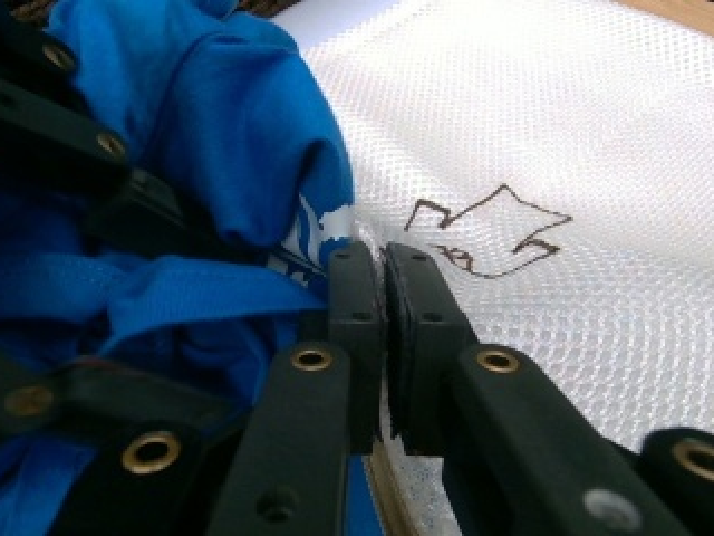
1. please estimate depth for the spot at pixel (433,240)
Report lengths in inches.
8.0
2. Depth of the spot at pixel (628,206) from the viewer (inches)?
8.9
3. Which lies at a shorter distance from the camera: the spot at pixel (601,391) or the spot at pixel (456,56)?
spot at pixel (601,391)
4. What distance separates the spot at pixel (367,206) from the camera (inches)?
8.2
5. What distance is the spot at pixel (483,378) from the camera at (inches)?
2.7
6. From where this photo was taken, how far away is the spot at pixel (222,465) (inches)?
2.4
